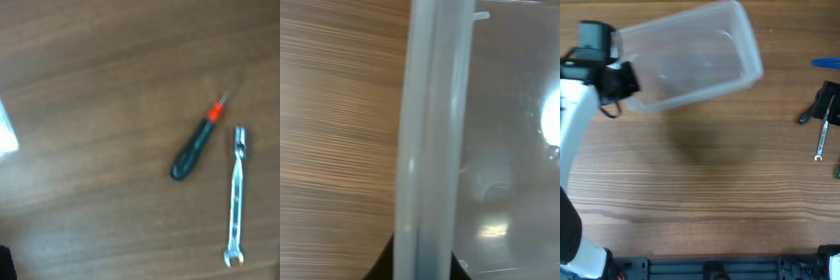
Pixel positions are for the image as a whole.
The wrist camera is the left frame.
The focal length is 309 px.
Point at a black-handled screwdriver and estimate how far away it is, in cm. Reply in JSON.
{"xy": [193, 146], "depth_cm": 33.9}
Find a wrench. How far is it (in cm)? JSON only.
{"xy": [235, 198], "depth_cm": 33.7}
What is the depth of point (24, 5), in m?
0.43
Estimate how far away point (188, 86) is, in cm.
37.1
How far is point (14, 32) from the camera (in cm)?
42.2
